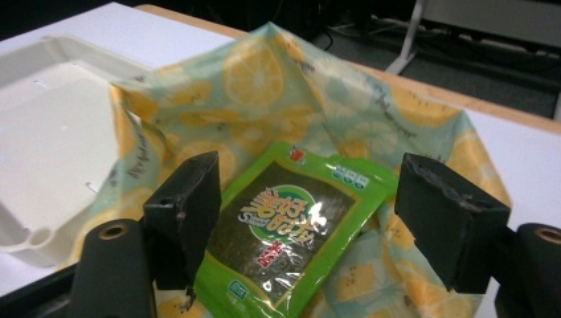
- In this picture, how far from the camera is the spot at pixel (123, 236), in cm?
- 6.4 centimetres
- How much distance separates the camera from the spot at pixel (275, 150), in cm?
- 24.9 centimetres
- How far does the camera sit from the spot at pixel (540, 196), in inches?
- 9.8 inches
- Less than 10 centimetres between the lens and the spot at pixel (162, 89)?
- no
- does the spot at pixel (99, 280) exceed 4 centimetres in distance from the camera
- yes
